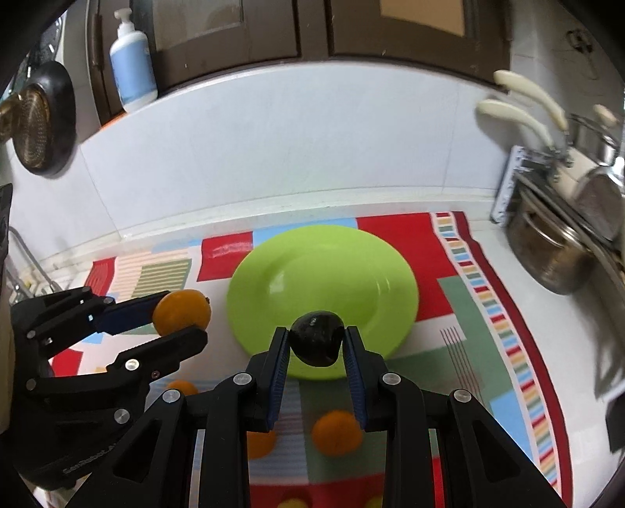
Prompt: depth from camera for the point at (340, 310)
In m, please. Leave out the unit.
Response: 0.266

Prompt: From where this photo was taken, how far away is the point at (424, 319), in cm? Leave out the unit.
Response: 25.1

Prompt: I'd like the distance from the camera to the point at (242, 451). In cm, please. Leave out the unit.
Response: 4.7

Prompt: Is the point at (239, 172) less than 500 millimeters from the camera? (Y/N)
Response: Y.

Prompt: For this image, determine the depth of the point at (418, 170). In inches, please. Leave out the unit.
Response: 12.9

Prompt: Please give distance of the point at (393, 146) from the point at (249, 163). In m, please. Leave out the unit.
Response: 0.203

